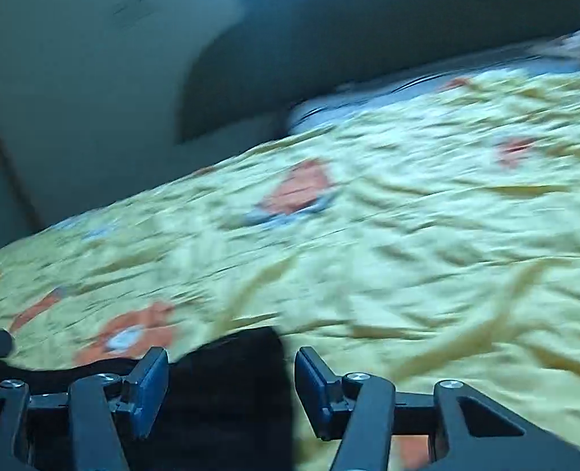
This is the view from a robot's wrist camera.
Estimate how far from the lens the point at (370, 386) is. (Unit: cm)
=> 9.3 cm
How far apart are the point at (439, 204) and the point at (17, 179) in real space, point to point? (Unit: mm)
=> 1652 mm
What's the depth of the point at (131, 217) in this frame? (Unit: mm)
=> 659 mm
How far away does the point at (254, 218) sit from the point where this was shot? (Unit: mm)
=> 473 mm
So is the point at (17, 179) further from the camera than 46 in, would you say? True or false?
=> true
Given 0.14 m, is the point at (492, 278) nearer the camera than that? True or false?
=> false
